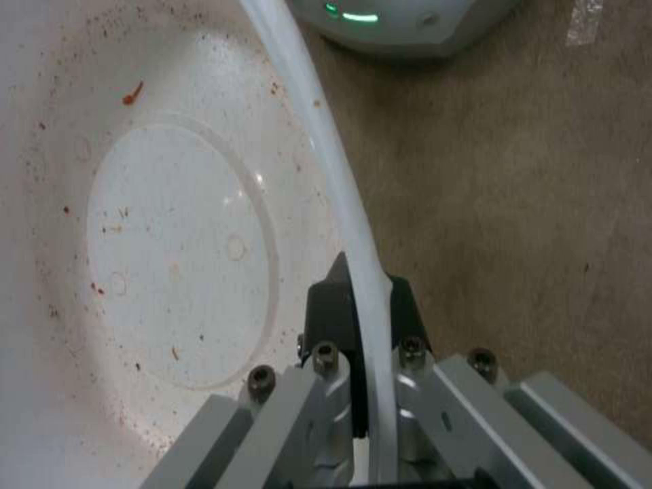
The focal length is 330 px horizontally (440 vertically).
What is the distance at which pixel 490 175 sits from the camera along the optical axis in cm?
64.5

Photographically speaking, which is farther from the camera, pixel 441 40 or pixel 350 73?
pixel 350 73

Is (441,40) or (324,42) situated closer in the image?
(441,40)

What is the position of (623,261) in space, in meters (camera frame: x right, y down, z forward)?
(0.521, 0.024, 0.571)

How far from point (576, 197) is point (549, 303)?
0.496 ft

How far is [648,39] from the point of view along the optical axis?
54.1 cm

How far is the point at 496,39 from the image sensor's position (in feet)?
2.015

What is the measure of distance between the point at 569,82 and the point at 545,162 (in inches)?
4.29

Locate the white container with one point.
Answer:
[170, 252]

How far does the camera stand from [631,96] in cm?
55.4

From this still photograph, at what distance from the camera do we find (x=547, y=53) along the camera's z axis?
0.589 metres

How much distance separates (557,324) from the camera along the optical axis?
598mm

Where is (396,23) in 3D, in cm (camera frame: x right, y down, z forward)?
(11.1, -25.5, 51.0)

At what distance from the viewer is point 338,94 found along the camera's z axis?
2.476 ft

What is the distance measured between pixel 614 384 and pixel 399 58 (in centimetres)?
60.5

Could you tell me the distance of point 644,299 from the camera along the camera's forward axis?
56.3 cm

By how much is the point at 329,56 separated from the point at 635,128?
582 millimetres
